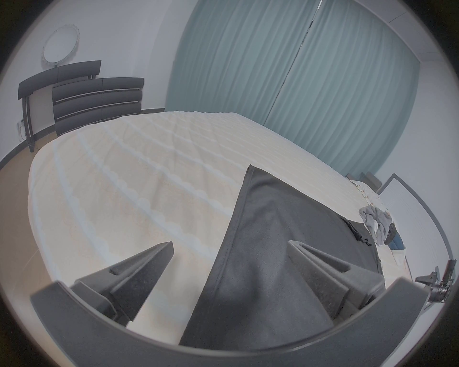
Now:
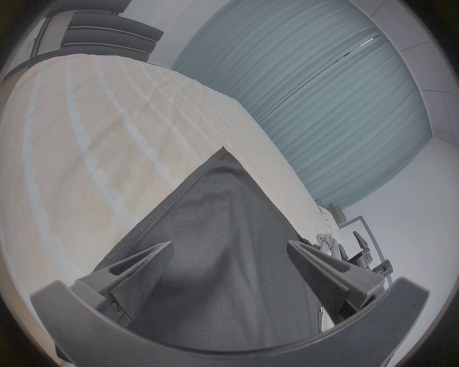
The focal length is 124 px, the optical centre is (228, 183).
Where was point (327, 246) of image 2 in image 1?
[372, 217]
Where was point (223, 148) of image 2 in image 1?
[250, 165]
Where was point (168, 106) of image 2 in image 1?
[190, 147]
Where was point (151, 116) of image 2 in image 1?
[184, 162]
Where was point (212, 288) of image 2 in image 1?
[288, 284]
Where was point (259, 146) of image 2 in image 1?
[275, 147]
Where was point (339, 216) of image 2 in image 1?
[373, 182]
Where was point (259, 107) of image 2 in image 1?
[258, 109]
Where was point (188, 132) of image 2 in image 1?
[218, 164]
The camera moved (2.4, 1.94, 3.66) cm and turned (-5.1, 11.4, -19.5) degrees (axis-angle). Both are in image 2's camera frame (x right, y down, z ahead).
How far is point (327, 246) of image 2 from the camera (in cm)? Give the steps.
Same point in image 1: (372, 217)
Lens distortion: too large to triangulate
Depth ≈ 48.9 cm
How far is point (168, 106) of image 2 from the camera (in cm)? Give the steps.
Same point in image 1: (190, 147)
Lens distortion: too large to triangulate
Depth ≈ 24.0 cm
